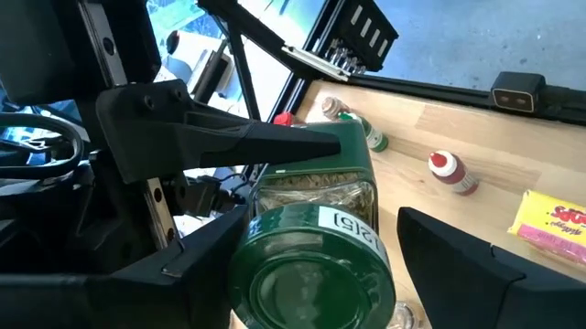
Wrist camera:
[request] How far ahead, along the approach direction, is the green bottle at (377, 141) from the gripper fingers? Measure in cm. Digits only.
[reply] 38.0
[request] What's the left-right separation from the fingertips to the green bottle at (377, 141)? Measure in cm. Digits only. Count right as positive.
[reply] 12.4
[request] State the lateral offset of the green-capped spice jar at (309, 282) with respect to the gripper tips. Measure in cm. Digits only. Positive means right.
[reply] -0.6
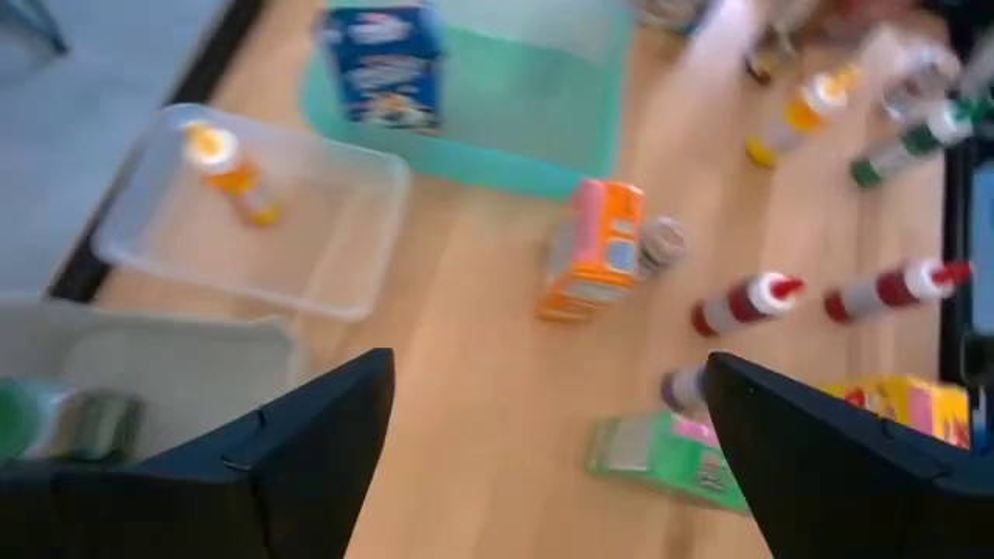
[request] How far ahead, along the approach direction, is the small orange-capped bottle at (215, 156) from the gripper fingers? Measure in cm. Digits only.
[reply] 23.9
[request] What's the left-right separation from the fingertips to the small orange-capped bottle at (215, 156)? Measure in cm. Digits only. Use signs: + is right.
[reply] -19.9
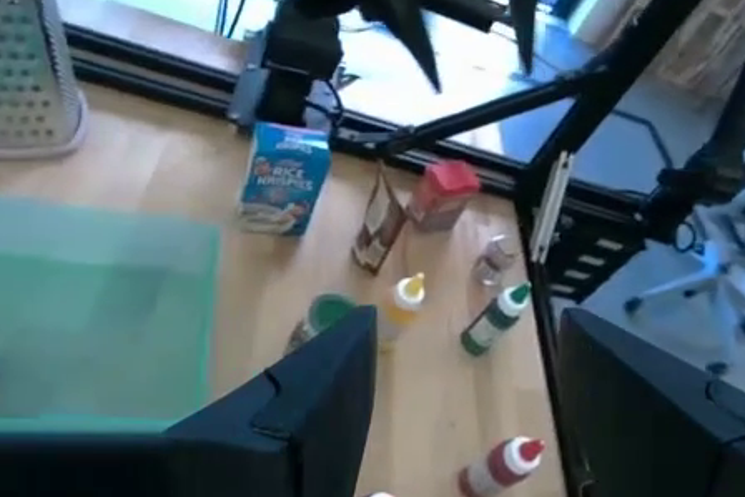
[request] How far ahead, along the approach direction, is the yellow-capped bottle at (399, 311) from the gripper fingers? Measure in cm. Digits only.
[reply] 35.4
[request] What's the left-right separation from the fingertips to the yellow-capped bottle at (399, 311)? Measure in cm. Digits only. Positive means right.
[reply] -2.8
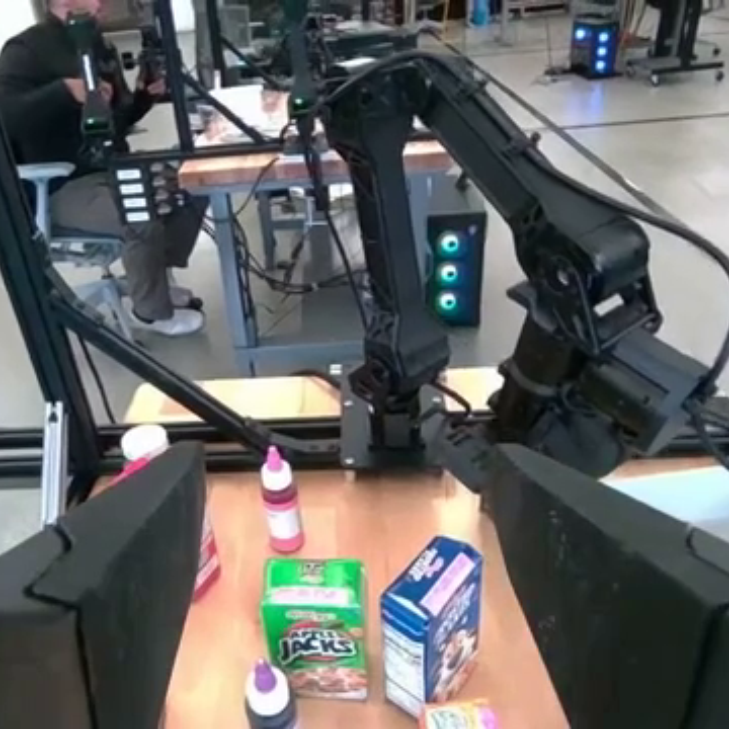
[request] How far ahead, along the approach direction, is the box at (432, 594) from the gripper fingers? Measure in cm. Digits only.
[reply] 26.3
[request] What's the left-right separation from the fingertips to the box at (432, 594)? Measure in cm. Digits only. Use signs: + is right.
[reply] 8.3
